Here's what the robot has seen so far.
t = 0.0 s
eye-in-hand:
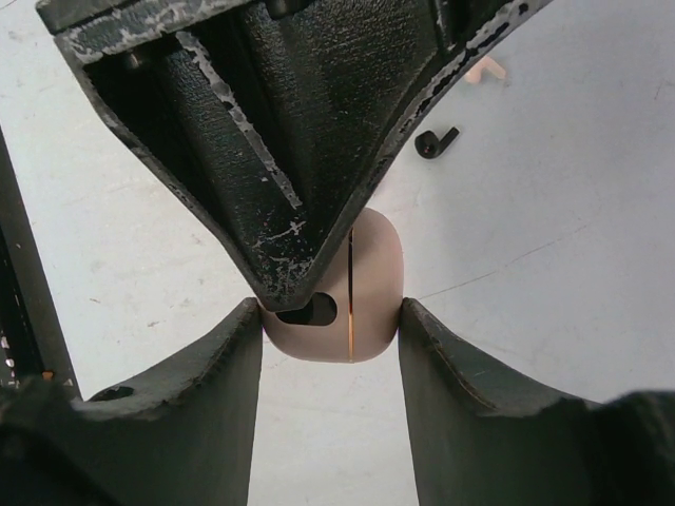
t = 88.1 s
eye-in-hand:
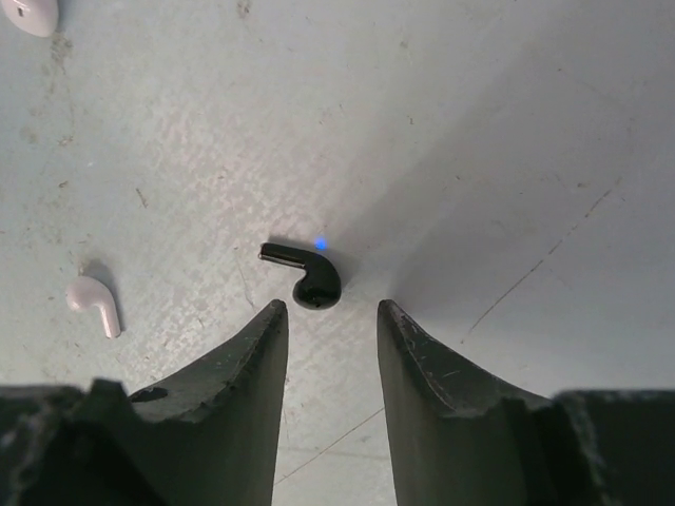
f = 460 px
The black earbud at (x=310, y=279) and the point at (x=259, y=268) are 2 centimeters apart.
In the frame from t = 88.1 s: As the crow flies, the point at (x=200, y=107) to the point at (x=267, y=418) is 10 centimeters.
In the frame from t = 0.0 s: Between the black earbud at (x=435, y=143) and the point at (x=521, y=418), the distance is 26 centimeters.
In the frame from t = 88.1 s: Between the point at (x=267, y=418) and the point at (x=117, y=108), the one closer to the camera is the point at (x=267, y=418).
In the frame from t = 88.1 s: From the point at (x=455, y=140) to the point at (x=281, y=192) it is 6 centimeters.
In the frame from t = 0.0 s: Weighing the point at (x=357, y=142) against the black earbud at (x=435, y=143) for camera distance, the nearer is the point at (x=357, y=142).
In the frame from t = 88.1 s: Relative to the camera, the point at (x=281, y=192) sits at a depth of 15 centimeters.
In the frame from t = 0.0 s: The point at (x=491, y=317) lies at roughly 31 centimeters from the camera.
